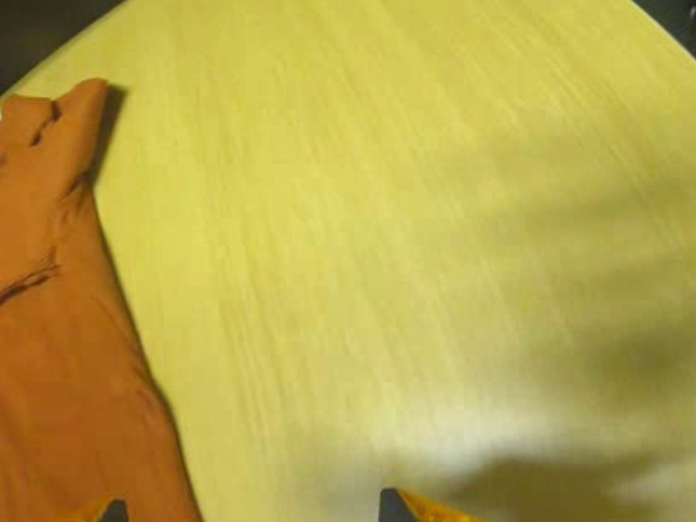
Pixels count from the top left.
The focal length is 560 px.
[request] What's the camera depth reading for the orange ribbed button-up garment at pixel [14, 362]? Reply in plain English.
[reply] Estimated at 36.8 cm.
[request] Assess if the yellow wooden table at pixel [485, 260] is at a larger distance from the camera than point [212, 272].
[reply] no
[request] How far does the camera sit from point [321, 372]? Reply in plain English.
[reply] Point [321, 372] sits about 27.6 cm away.
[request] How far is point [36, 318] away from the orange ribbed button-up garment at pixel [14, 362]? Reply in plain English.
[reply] Somewhere around 4.6 cm.
